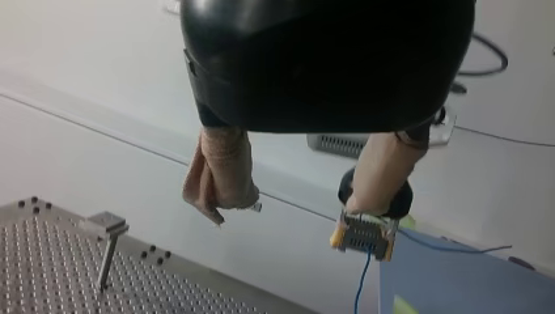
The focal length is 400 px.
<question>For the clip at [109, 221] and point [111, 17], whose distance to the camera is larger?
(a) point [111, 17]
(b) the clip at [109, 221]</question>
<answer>(a) point [111, 17]</answer>
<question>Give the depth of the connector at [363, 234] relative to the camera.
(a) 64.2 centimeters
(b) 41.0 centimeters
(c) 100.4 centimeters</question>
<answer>(b) 41.0 centimeters</answer>
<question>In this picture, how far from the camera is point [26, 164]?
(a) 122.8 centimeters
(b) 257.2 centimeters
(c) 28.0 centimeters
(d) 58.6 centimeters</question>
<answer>(a) 122.8 centimeters</answer>
